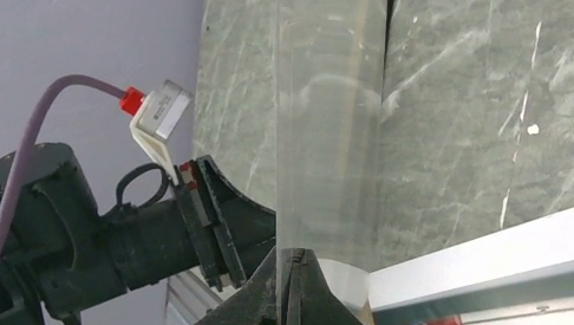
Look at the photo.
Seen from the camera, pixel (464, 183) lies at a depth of 33 cm.
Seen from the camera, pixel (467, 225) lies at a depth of 33 cm.
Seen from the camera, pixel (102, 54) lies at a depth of 68 cm.
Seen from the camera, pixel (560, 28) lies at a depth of 28 cm.
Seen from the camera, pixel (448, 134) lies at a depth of 34 cm.
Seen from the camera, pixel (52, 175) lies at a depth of 33 cm.
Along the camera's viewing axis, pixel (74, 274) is 35 cm out.
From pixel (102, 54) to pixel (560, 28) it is 56 cm.
